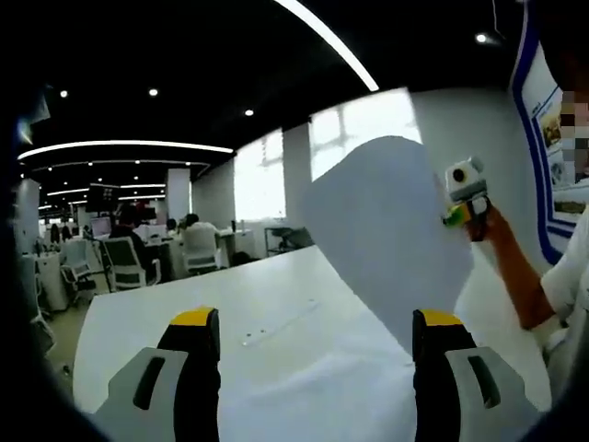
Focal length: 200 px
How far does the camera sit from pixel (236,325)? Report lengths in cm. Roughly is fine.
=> It's roughly 40 centimetres from the lens.
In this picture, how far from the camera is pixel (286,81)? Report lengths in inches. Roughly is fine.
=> Its depth is about 93 inches.
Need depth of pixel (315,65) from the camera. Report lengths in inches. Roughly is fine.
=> It's roughly 80 inches from the lens.
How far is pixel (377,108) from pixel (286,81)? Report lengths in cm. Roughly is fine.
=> I get 142 centimetres.
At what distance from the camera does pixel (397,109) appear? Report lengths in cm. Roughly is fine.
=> It's 218 centimetres away.
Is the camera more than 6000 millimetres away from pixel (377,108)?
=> No
